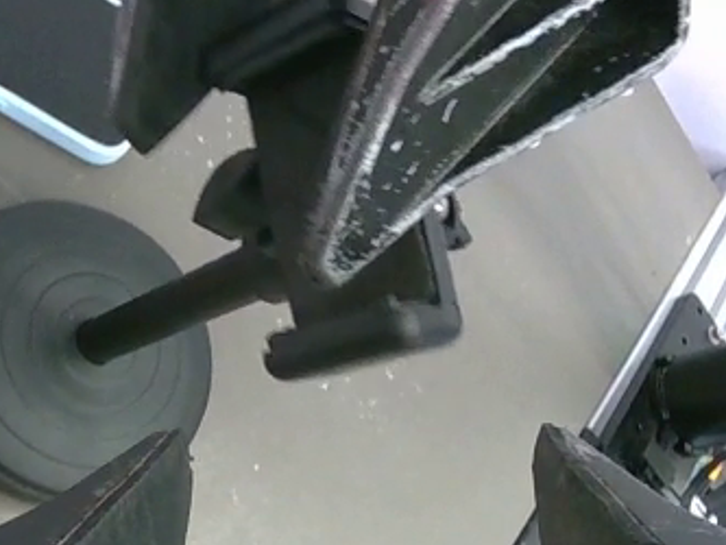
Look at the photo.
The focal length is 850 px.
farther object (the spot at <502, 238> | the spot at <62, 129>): spot at <502, 238>
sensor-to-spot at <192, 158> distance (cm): 39
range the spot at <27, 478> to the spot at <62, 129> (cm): 14
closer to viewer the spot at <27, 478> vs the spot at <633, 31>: spot at <633, 31>
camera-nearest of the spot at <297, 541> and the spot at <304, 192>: spot at <304, 192>
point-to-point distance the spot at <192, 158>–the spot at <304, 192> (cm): 22
